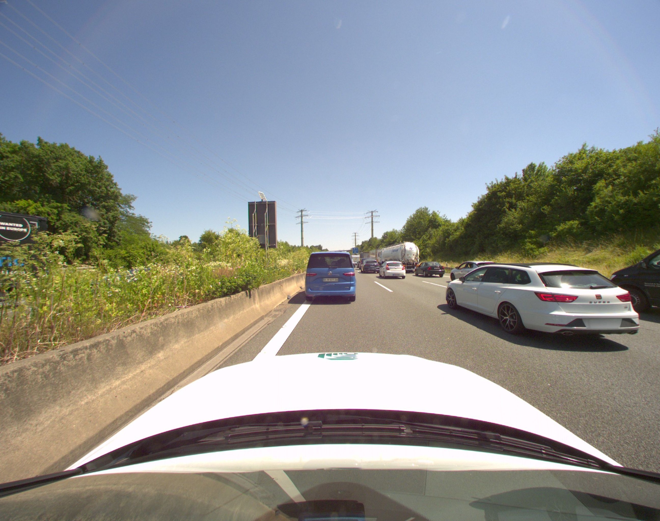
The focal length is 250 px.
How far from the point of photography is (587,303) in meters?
4.05

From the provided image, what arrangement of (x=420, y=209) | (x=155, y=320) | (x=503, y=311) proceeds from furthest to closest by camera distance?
(x=420, y=209) → (x=503, y=311) → (x=155, y=320)

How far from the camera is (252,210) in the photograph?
36.6 feet

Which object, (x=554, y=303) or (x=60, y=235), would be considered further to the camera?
(x=554, y=303)

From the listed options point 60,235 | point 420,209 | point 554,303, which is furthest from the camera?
point 420,209

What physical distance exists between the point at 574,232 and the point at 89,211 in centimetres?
6756

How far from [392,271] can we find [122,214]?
65139 millimetres

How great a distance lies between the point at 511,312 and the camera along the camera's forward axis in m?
4.98

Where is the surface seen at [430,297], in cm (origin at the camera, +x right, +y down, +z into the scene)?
(389, 154, 1004)

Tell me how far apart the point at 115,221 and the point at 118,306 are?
188ft

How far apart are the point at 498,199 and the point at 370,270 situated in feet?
65.5

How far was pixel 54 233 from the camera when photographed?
8.84 ft

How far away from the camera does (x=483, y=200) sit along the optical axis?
36194mm

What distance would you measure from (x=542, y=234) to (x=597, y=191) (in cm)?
521

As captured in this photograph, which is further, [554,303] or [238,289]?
[238,289]

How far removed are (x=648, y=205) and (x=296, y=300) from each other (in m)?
24.9

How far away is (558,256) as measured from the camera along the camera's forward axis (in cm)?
2119

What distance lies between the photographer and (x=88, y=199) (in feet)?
136

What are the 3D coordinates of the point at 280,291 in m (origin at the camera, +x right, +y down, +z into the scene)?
(-2.08, 1.24, 9.49)

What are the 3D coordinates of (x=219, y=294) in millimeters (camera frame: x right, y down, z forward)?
(-2423, 746, 5193)

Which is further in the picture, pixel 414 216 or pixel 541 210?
pixel 414 216

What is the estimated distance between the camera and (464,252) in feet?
125

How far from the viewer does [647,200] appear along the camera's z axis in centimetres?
1725
